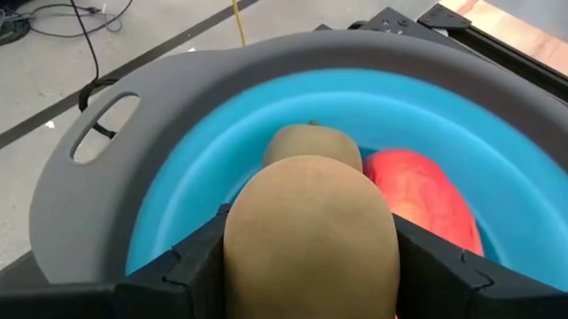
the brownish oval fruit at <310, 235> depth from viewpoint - 76 millimetres
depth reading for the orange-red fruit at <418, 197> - 139 millimetres
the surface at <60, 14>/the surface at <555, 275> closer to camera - the surface at <555, 275>
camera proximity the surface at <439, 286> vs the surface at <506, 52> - the surface at <439, 286>
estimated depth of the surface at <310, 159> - 87 millimetres
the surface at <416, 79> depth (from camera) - 160 millimetres
